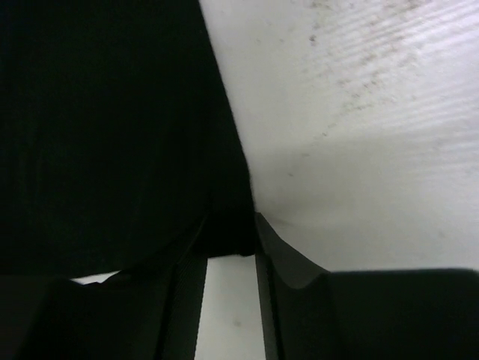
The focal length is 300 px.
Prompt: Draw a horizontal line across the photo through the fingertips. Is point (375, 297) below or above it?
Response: Below.

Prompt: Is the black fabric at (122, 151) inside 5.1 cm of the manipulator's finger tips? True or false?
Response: False.

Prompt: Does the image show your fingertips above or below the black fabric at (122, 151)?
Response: Below.

